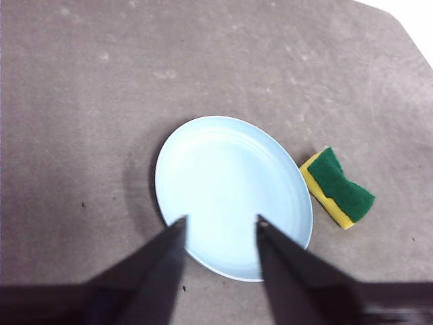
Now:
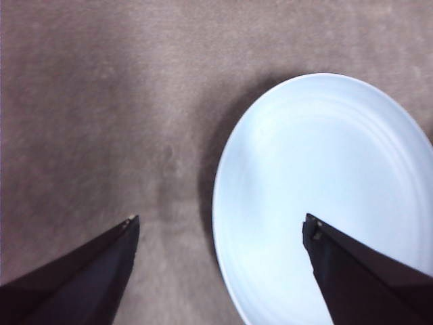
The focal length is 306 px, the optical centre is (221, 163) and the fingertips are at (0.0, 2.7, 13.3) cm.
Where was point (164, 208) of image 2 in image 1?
[127, 183]
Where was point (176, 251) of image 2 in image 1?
[134, 207]
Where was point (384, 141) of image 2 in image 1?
[265, 157]
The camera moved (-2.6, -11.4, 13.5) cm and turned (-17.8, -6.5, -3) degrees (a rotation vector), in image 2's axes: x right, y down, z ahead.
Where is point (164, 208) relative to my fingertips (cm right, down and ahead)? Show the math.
Same point in image 1: (127, 183)
Lens distortion: small
Without the rotation = (127, 183) rotated by (17.8, 6.5, 3) degrees = (163, 83)
Parallax in y = 83 - 208 = -125 px
Pixels from centre = 83 - 163 = -80 px
Depth = (focal length * move down - pixels from centre * move ahead) / parallax = (306 * (-11.4) - (-80) * 13.5) / (-125) = (-3488.4 - (-1080)) / (-125) = -2408.4 / (-125) = 19.3 cm
Right of the camera = (x - centre x) * depth / focal length = (164 - 221) * 19.3 / 306 = -3.6 cm
Down from the camera = (y - centre y) * depth / focal length = (208 - 163) * 19.3 / 306 = 2.8 cm
Offset = (right, down, depth) - fingertips = (-3.6, 2.8, 19.3) - (0.0, 2.7, 13.3) = (-3.6, 0.1, 6.0) cm
Between the fingers? no
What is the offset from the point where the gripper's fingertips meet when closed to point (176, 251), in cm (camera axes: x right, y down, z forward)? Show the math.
Same point in image 1: (134, 207)
Lens distortion: small
Without the rotation = (134, 207) rotated by (17.8, 6.5, 3) degrees = (171, 108)
Parallax in y = 108 - 251 = -143 px
Pixels from centre = 108 - 163 = -55 px
Depth = (focal length * move down - pixels from centre * move ahead) / parallax = (306 * (-11.4) - (-55) * 13.5) / (-143) = (-3488.4 - (-742.5)) / (-143) = -2745.9 / (-143) = 19.2 cm
Right of the camera = (x - centre x) * depth / focal length = (176 - 221) * 19.2 / 306 = -2.8 cm
Down from the camera = (y - centre y) * depth / focal length = (251 - 163) * 19.2 / 306 = 5.5 cm
Offset = (right, down, depth) - fingertips = (-2.8, 5.5, 19.2) - (0.0, 2.7, 13.3) = (-2.8, 2.8, 5.9) cm
Between the fingers? no
